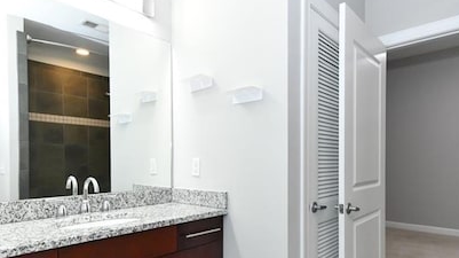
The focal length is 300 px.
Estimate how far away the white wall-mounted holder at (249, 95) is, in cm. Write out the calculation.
Edges: (231, 98), (263, 92)
True size ≈ 18.4 cm
Apparent size = √((263 − 231)² + (98 − 92)²) = 33 px
Distance = focal length × true size ÷ apparent size = 300 × 18.4 ÷ 33 = 167.3 cm
